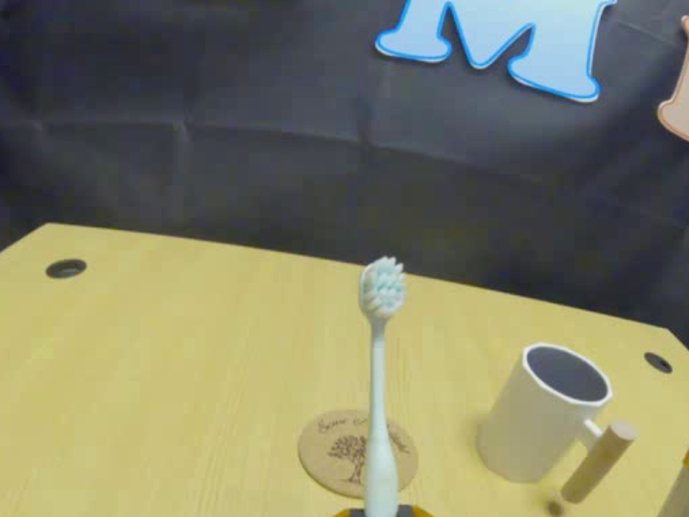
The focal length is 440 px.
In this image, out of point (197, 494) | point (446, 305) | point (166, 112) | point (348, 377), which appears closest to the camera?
point (197, 494)

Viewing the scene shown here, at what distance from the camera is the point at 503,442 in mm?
315

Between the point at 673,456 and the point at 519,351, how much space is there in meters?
0.26

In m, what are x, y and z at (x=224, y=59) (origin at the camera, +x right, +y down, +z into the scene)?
(-0.225, -0.432, 0.717)

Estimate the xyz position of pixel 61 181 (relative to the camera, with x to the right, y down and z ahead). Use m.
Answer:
(-0.633, -0.231, 0.824)

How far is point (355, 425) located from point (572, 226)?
0.65 metres

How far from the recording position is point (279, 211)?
2.677 ft

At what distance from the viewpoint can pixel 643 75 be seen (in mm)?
634

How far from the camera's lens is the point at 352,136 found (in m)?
0.76

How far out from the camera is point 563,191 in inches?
29.51

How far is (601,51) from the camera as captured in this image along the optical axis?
2.113ft

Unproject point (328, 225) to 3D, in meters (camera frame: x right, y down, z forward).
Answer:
(-0.031, -0.072, 0.819)

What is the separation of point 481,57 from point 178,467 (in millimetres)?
805

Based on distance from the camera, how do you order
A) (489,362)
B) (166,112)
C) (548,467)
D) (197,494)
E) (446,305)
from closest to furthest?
(197,494) → (548,467) → (489,362) → (446,305) → (166,112)

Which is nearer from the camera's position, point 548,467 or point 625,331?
point 548,467

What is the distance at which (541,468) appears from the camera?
304 mm

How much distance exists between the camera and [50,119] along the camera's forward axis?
766mm

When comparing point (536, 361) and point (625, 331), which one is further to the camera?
point (625, 331)

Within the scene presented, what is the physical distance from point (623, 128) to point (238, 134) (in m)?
0.72

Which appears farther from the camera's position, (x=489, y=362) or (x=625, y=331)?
(x=625, y=331)

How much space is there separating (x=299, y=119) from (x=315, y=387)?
560 mm

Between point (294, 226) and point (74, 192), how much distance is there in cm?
51.9

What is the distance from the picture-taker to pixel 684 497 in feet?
0.43
